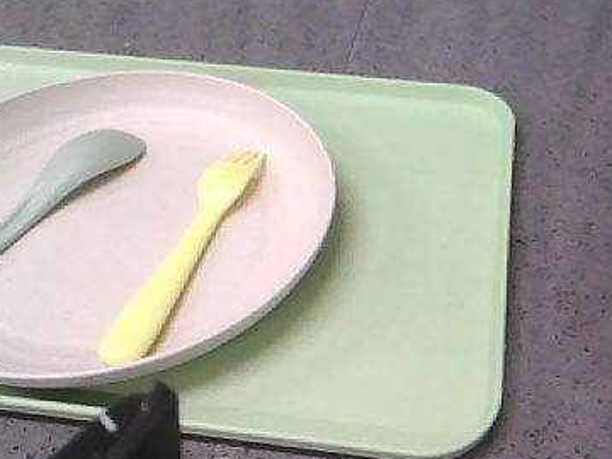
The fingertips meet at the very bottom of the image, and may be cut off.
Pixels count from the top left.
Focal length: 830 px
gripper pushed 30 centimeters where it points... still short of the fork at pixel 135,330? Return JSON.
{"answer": false}

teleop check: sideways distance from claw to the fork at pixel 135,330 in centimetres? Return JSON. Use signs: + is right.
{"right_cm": -11.5}

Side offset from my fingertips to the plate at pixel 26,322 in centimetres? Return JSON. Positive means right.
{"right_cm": -16.8}

